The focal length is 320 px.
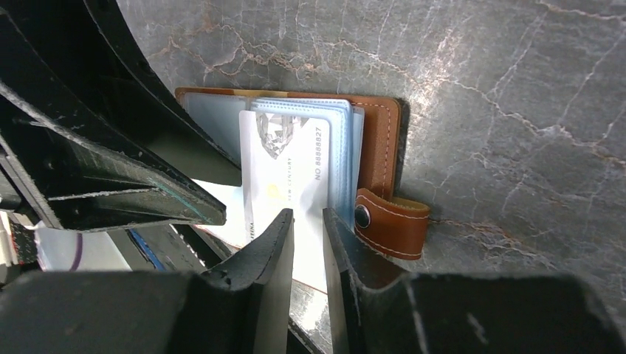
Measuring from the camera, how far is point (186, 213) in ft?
0.536

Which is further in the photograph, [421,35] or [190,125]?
[190,125]

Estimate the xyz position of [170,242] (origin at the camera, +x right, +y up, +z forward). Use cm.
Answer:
(-12.6, -5.8, 28.6)

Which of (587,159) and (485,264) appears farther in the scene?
(485,264)

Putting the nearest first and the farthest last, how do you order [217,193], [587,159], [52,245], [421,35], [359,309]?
1. [359,309]
2. [587,159]
3. [421,35]
4. [217,193]
5. [52,245]

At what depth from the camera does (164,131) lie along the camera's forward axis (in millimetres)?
175

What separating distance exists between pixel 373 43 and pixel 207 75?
4.67 inches

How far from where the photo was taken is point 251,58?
176mm

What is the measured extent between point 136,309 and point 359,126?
0.113 m

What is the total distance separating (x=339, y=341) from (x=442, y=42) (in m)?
0.103

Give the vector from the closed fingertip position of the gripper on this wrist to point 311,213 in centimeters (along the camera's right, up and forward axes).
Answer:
(0.1, 0.0, 0.5)

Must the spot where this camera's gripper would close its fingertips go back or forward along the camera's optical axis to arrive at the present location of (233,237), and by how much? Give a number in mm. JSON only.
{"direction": "forward", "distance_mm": 52}

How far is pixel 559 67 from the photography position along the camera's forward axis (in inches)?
3.69

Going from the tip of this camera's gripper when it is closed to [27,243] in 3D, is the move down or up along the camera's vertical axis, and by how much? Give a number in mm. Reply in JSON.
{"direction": "down", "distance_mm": 135}

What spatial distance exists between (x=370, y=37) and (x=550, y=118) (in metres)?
0.071

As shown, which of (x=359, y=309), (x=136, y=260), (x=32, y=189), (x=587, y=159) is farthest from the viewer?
(x=136, y=260)

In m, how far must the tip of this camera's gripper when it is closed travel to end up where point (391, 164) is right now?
0.046

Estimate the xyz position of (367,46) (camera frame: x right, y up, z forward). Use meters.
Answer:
(0.023, 0.054, 0.131)

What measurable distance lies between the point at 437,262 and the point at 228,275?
9.2 centimetres

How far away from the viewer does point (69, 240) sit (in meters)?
0.538

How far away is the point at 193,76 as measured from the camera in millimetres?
214

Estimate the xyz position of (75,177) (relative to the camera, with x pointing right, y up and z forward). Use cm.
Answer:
(-11.4, 0.0, 15.2)

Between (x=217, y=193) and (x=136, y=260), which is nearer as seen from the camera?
(x=217, y=193)

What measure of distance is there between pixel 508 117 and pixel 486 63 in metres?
0.019

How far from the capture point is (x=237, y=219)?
19.2 cm

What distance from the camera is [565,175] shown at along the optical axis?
0.098 metres

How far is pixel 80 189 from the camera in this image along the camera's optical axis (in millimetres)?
149
